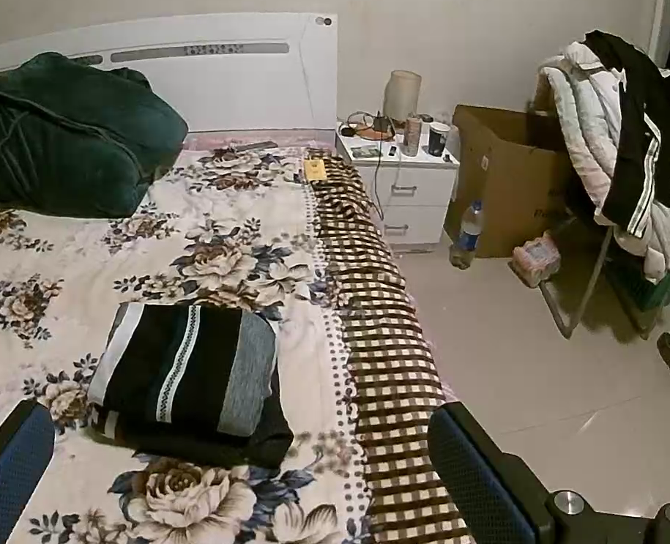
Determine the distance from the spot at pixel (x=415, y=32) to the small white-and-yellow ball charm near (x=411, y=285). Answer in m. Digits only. Not in this picture
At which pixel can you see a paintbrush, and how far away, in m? Paintbrush not found
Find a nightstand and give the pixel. (x=404, y=181)
